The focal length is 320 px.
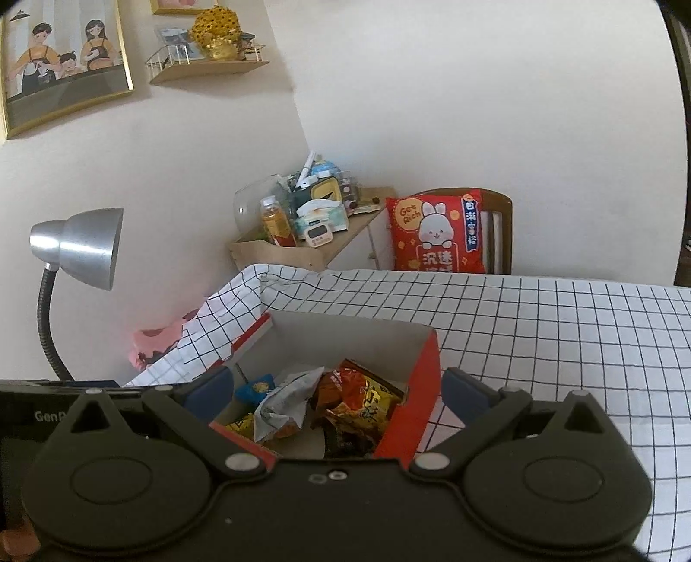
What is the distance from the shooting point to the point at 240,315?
2.332 ft

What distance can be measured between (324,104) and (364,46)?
1.014 feet

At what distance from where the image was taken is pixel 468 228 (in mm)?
1071

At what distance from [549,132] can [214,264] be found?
1.220 m

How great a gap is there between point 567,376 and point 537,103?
0.971 m

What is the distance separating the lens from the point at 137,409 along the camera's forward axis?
7.2cm

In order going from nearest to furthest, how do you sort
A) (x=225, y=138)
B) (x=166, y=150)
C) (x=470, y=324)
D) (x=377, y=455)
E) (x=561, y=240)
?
(x=377, y=455)
(x=470, y=324)
(x=166, y=150)
(x=225, y=138)
(x=561, y=240)

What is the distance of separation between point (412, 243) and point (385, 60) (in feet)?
2.368

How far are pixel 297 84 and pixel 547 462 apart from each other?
146.7 centimetres

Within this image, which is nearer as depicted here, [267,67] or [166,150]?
[166,150]

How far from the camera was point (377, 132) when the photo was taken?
1.149 meters

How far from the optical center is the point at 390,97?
3.435 ft

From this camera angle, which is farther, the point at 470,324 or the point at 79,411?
the point at 470,324

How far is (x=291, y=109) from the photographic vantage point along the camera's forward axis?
1.192m

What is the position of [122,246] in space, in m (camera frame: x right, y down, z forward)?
(-0.551, -0.123, 0.675)

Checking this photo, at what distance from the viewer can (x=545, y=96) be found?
782 mm

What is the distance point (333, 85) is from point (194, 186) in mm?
710

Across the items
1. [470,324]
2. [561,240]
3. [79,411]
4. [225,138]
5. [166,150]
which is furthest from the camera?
[561,240]

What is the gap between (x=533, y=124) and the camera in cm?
86.1

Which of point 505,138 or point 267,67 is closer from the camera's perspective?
point 505,138

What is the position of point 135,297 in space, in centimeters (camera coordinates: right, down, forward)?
(-52.9, 0.8, 71.4)

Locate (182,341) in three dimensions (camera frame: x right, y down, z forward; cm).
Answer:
(-35.5, 10.5, 65.8)

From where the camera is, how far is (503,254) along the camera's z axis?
1.100m
